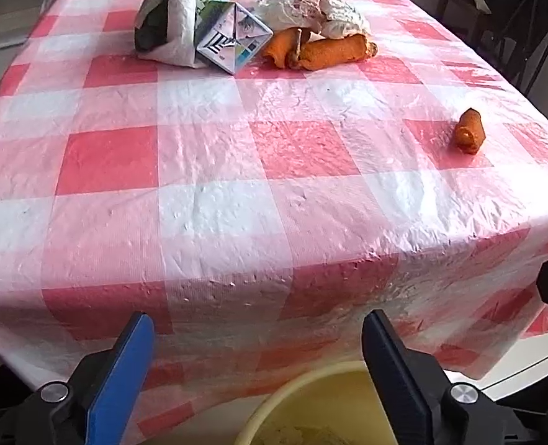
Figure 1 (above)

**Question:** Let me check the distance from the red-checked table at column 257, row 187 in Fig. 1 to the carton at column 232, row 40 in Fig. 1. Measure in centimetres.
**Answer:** 12.5

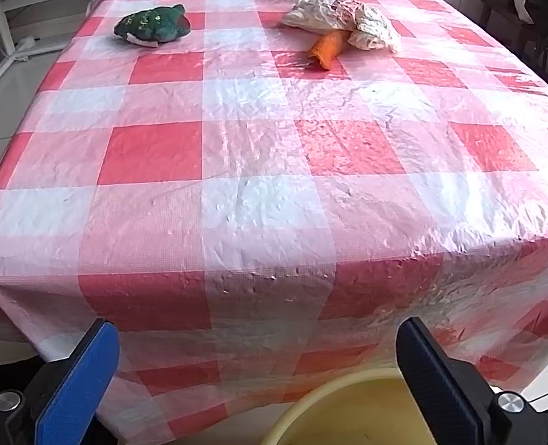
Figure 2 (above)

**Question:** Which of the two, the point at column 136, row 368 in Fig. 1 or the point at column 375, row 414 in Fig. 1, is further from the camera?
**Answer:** point at column 375, row 414 in Fig. 1

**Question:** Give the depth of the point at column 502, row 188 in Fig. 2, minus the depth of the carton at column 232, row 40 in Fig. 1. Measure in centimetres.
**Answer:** -4.6

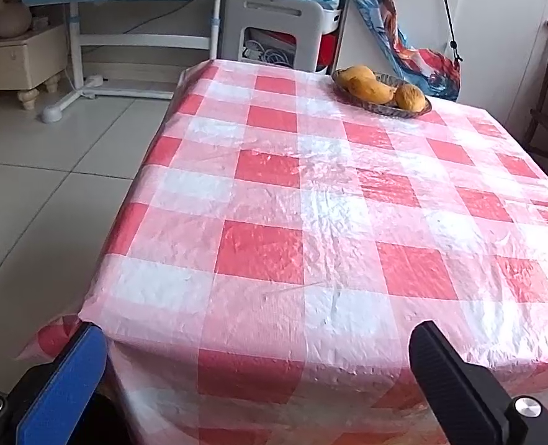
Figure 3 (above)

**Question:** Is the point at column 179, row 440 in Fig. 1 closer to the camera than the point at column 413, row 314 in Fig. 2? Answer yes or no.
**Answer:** no

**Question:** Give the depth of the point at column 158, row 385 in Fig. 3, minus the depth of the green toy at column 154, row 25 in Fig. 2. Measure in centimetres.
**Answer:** -7.4

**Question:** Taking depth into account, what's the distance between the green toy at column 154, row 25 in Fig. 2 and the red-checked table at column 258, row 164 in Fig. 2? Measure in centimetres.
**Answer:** 18.5

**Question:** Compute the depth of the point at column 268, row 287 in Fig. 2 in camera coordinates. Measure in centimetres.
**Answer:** 16.4

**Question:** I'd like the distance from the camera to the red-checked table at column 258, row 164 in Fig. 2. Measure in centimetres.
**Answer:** 20.0

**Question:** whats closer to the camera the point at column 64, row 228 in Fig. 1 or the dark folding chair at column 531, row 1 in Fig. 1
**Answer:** point at column 64, row 228 in Fig. 1

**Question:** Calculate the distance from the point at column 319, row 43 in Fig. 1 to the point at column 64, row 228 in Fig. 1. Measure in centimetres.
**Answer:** 23.8

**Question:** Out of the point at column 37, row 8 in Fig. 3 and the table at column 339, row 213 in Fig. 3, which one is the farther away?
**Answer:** point at column 37, row 8 in Fig. 3

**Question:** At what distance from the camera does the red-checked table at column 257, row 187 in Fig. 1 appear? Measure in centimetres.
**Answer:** 19.4

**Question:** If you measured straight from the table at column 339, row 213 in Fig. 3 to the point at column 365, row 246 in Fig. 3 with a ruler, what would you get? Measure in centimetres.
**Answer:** 3.8

